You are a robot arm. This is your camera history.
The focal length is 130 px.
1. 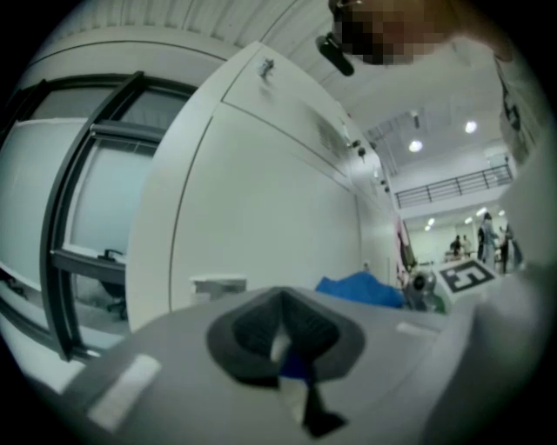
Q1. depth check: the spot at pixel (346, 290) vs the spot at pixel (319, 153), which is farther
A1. spot at pixel (319, 153)

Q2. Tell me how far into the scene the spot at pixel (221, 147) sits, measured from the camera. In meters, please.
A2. 0.104

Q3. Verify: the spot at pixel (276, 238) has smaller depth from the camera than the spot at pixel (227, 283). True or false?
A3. False

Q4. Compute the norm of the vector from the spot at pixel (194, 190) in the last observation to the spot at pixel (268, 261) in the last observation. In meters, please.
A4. 0.086

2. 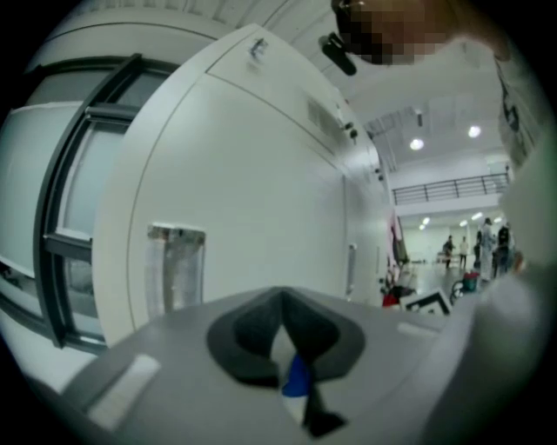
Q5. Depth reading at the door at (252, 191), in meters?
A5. 0.124

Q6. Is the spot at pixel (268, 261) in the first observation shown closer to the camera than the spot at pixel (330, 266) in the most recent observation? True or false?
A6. True

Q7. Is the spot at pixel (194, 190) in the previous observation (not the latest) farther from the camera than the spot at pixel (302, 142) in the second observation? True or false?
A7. False

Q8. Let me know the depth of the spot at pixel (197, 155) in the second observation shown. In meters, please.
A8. 0.092

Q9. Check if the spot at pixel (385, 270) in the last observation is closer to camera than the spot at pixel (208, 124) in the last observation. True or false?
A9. False

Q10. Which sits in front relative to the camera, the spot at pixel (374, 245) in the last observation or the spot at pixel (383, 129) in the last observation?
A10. spot at pixel (374, 245) in the last observation

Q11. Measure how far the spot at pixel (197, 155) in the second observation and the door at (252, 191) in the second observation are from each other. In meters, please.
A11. 0.060

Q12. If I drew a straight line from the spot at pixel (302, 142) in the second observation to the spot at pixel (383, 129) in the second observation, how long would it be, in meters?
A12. 5.361

